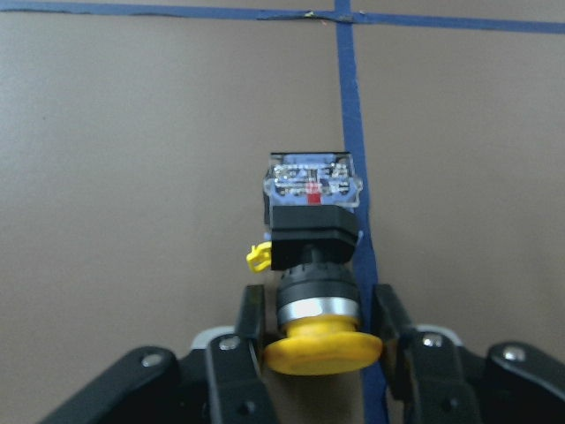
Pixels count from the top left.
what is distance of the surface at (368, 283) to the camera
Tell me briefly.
About 16.7 cm from the camera.
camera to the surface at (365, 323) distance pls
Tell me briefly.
The camera is 15.8 cm from the surface at (365, 323).
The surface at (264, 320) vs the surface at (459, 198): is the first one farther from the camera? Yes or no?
no
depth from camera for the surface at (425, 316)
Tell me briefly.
16.2 cm.
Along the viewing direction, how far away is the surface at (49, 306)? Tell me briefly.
Close to 15.6 cm.
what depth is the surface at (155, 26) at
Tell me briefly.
I'd say 23.1 cm.
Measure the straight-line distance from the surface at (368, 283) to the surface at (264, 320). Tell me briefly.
Looks like 4.8 cm.
